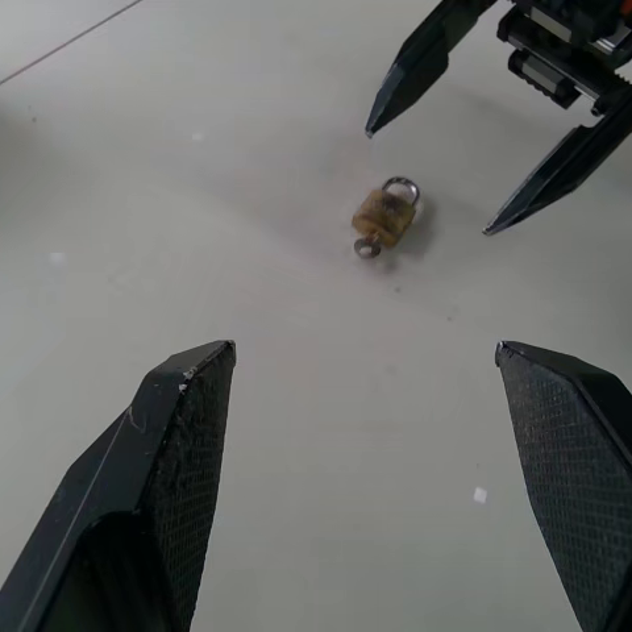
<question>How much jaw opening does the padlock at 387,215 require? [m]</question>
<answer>Roughly 0.024 m.</answer>
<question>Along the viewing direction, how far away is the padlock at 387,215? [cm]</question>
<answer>23.7 cm, roughly.</answer>
